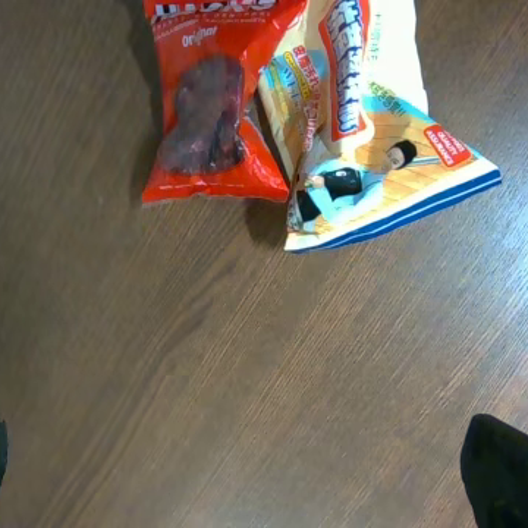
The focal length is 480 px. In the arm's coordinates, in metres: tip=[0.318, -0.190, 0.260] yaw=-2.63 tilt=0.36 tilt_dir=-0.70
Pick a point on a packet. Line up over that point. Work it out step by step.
Packet: at (380, 169)
Spot straight below the gripper: (280, 276)
Offset right in the picture ≈ 0.061 m
Offset up in the picture ≈ 0.075 m
Picture right, in the arm's axes = (cos(yaw), sin(yaw)) = (cos(-2.63), sin(-2.63)) = (-0.872, -0.490)
Picture up, in the arm's axes = (-sin(yaw), cos(yaw)) = (0.490, -0.872)
Move = offset right × picture right + offset up × picture up = 0.061 × (-0.872, -0.490) + 0.075 × (0.490, -0.872) = (-0.016, -0.095) m
Target = tip + move = (0.318, -0.190) + (-0.016, -0.095) = (0.302, -0.285) m
Distance to move = √((-0.016)² + (-0.095)²) = 0.096 m
Lined up before moving (within 0.02 m)? 0.096 ≥ 0.02, so no
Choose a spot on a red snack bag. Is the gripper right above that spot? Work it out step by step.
Red snack bag: at (217, 37)
Spot straight below the gripper: (280, 276)
Offset right in the picture ≈ -0.038 m
Offset up in the picture ≈ 0.153 m
Picture right, in the arm's axes = (cos(yaw), sin(yaw)) = (cos(-2.63), sin(-2.63)) = (-0.872, -0.490)
Picture up, in the arm's axes = (-sin(yaw), cos(yaw)) = (0.490, -0.872)
Move = offset right × picture right + offset up × picture up = -0.038 × (-0.872, -0.490) + 0.153 × (0.490, -0.872) = (0.108, -0.115) m
Target = tip + move = (0.318, -0.190) + (0.108, -0.115) = (0.426, -0.305) m
Distance to move = √(0.108² + (-0.115)²) = 0.158 m
Lined up (within 0.02 m)? 0.158 ≥ 0.02, so no
